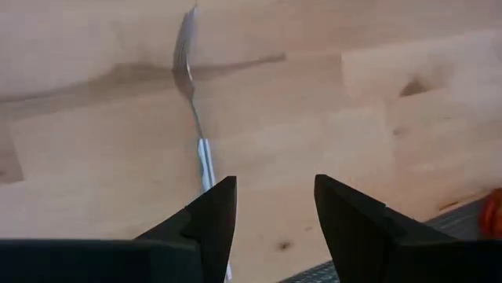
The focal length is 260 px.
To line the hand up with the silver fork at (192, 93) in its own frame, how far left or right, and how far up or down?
2.0 inches left; 1.2 inches up

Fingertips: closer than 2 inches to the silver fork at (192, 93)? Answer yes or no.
no

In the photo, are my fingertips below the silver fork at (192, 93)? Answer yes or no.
yes

